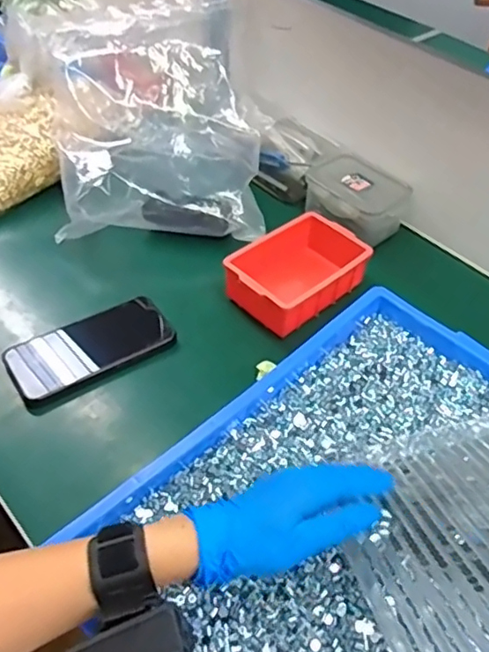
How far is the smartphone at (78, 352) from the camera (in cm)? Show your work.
Edge pixels: (12, 381), (162, 314)
Real span parallel to the image plane ≈ 17.0 cm
Apparent span = √((162 − 12)² + (381 − 314)²) = 164 px
Focal length ≈ 580 px
Distance = focal length × real span / apparent span = 580 × 17.0 / 164 = 60.1 cm
